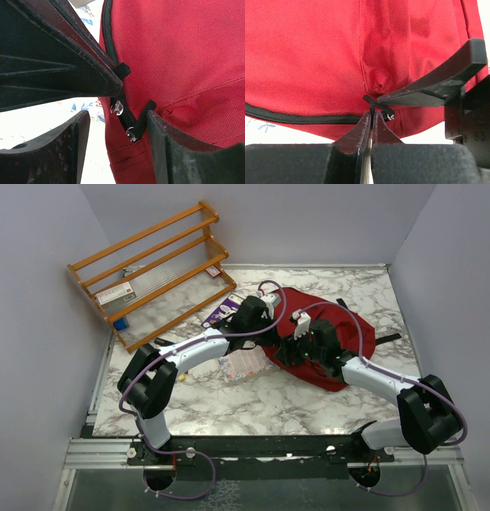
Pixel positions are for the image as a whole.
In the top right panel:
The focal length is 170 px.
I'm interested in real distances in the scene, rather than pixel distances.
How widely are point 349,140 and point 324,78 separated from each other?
0.12 meters

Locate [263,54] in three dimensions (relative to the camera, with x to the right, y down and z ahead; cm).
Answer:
(-9.8, -3.5, 16.4)

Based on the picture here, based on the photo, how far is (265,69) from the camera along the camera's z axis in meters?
0.16

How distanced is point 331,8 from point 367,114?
0.445 feet

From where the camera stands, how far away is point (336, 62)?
7.59 inches

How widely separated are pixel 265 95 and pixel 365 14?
0.465 feet

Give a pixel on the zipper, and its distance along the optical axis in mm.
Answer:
[287,116], 167 mm

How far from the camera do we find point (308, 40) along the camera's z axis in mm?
183

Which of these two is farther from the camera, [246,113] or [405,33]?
[405,33]

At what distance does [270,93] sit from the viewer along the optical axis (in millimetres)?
164

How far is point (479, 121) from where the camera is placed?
0.348ft

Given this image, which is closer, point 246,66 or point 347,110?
point 246,66

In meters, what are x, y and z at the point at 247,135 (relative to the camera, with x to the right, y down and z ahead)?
(-0.132, 0.048, 0.192)

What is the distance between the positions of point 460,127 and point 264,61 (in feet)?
0.62

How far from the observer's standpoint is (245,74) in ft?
0.52

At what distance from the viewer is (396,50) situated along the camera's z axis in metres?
0.18

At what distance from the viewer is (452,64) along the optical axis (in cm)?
11.7

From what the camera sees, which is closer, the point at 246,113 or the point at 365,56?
the point at 246,113
